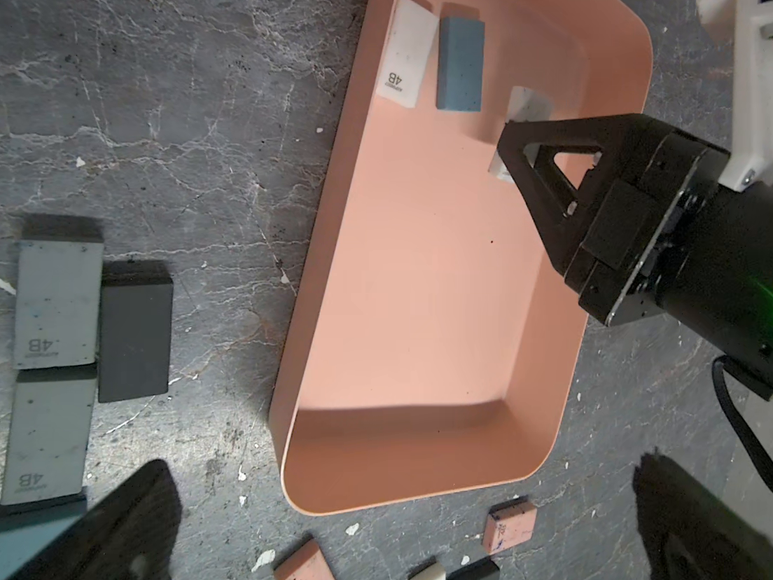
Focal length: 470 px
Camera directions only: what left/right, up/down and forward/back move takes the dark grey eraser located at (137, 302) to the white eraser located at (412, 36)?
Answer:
right 0.107m, up 0.113m, forward 0.046m
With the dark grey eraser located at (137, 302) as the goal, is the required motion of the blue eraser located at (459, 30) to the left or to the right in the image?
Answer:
left
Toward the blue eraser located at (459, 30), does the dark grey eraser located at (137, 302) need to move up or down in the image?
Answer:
up
